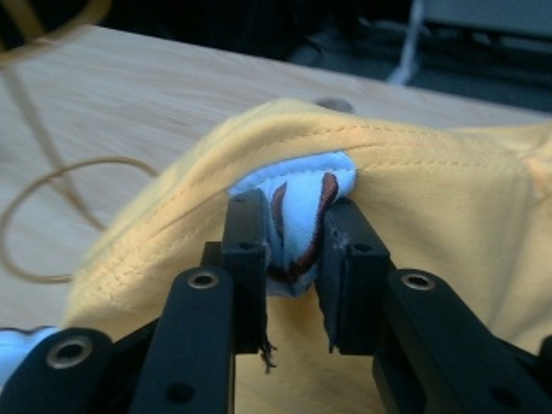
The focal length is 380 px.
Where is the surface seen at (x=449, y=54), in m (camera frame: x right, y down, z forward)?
(0.814, -0.720, 1.815)

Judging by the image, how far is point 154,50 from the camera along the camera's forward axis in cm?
60.1

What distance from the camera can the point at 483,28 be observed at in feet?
4.861

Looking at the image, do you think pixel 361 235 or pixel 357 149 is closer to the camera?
pixel 361 235

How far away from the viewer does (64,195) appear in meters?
0.367

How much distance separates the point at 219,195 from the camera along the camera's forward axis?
0.108 metres

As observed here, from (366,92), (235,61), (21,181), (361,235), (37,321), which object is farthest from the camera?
(235,61)

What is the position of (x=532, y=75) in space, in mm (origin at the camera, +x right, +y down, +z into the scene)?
(1088, -563, 1663)

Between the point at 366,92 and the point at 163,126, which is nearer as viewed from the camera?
the point at 163,126

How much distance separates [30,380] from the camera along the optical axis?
0.159 feet

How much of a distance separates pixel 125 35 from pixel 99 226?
0.466m

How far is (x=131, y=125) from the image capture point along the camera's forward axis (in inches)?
17.80

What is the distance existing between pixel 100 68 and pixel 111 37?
0.120m

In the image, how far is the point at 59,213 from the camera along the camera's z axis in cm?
35.0

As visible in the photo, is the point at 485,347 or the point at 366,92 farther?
the point at 366,92

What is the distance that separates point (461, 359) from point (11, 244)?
0.381 metres

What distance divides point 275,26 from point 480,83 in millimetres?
923

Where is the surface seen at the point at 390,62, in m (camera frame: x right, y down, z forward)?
(0.527, -0.667, 1.767)

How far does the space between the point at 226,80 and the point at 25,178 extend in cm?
28.4

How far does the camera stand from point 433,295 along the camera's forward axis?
0.067 metres

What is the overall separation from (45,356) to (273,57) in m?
1.875

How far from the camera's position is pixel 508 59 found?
1.765 metres

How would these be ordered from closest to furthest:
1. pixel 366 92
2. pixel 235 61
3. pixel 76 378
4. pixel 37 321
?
1. pixel 76 378
2. pixel 37 321
3. pixel 366 92
4. pixel 235 61
